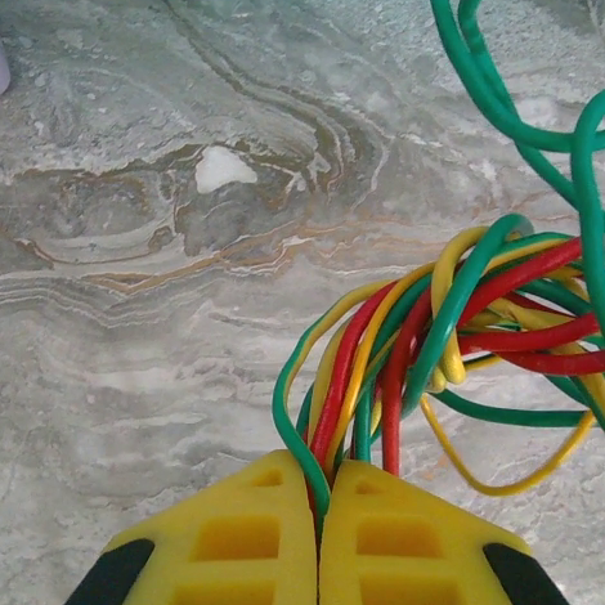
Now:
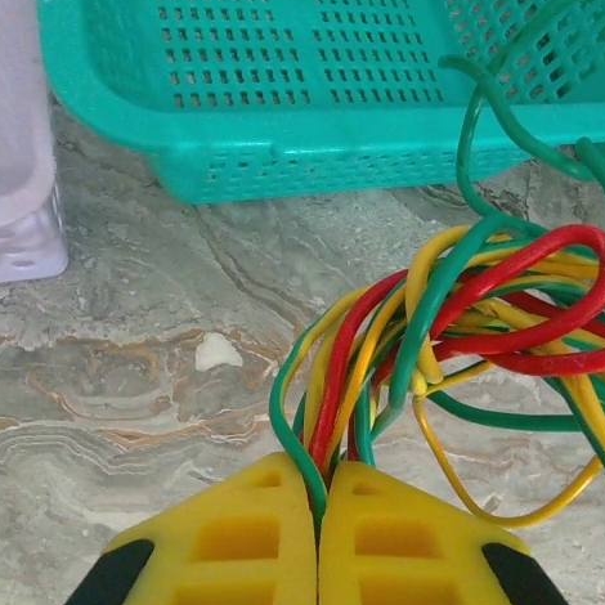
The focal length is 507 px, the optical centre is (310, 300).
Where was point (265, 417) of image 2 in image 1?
[297, 240]
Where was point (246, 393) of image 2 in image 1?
[267, 214]
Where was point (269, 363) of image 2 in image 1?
[291, 176]
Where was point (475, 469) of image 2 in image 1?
hidden
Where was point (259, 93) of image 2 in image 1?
out of view
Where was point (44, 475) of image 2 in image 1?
[27, 337]
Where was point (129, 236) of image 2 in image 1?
[87, 43]
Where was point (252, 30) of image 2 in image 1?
out of view
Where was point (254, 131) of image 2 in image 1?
out of view
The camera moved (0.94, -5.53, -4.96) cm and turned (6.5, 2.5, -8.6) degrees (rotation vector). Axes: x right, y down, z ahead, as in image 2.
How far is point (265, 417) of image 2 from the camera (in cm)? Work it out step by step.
In image 1: (297, 240)
Lens distortion: small
Without the rotation = (297, 240) rotated by (-6.5, -2.5, 8.6) degrees = (280, 295)
Disparity in y = 295 − 417 = -122 px
Pixels from centre = 295 − 300 = -5 px
Depth = (focal length × move down − pixels from centre × move ahead) / disparity = (507 × (-5.53) − (-5) × (-4.96)) / (-122) = (-2803.71 − 24.8) / (-122) = -2828.51 / (-122) = 23.2 cm
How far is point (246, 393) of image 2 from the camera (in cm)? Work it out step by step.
In image 1: (267, 214)
Lens distortion: small
Without the rotation = (267, 214) rotated by (-6.5, -2.5, 8.6) degrees = (254, 265)
Disparity in y = 265 − 393 = -128 px
Pixels from centre = 265 − 300 = -35 px
Depth = (focal length × move down − pixels from centre × move ahead) / disparity = (507 × (-5.53) − (-35) × (-4.96)) / (-128) = (-2803.71 − 173.6) / (-128) = -2977.31 / (-128) = 23.3 cm
